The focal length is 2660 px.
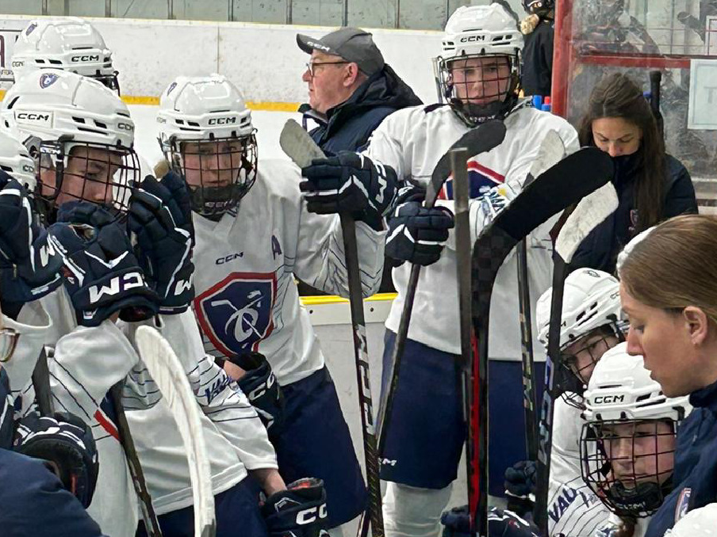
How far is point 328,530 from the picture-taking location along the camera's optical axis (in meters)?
5.33

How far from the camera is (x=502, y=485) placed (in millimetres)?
5819

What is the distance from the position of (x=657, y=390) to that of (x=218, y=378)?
0.93 metres

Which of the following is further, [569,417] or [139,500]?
[569,417]

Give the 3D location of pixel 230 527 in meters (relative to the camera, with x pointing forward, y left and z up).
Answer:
(4.31, 0.21, -0.42)

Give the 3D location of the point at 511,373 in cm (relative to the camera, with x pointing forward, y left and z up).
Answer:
(583, -33, -23)

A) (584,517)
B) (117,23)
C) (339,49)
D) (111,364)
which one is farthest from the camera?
(117,23)

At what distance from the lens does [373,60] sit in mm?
7746

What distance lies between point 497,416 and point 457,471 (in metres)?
0.19

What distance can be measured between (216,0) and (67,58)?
12759 millimetres

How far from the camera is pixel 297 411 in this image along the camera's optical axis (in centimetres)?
545

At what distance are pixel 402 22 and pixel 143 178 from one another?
1369 cm

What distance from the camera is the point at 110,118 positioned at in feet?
13.3

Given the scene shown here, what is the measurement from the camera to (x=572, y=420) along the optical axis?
4.85 meters

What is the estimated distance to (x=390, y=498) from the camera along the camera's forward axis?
20.0ft

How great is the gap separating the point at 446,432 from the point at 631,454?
1.99 meters

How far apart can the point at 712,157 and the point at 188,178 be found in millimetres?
3621

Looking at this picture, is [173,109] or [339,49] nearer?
[173,109]

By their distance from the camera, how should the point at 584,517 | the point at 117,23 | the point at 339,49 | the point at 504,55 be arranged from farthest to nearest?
1. the point at 117,23
2. the point at 339,49
3. the point at 504,55
4. the point at 584,517

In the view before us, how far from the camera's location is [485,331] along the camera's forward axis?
4.21 metres

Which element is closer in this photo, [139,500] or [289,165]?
[139,500]

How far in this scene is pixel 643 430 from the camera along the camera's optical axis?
3872 mm

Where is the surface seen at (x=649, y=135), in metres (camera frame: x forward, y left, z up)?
(6.22, -0.68, 0.31)
